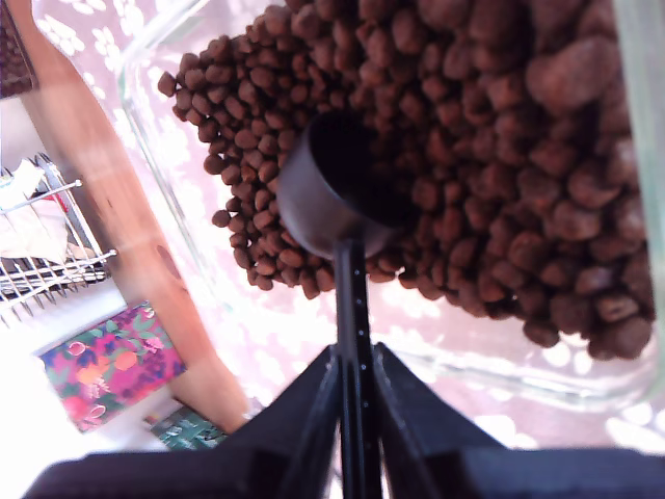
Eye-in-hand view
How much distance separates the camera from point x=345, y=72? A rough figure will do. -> 14 cm
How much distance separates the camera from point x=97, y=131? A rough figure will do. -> 42 cm
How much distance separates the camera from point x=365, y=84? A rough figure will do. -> 14 cm
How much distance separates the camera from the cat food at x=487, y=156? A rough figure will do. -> 12 cm
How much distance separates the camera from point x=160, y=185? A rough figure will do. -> 36 cm
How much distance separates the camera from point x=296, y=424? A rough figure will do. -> 9 cm
